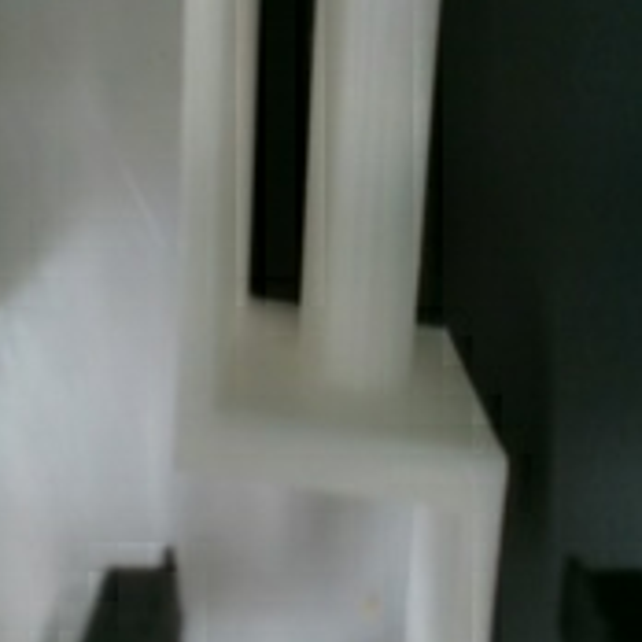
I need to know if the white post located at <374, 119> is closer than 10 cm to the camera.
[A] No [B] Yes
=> [B]
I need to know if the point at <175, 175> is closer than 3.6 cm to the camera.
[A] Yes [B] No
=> [B]
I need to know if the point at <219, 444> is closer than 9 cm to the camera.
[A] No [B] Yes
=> [B]
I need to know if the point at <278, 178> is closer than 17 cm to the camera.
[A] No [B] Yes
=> [B]
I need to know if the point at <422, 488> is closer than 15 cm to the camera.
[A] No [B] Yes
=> [B]
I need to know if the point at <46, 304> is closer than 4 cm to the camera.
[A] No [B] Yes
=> [A]
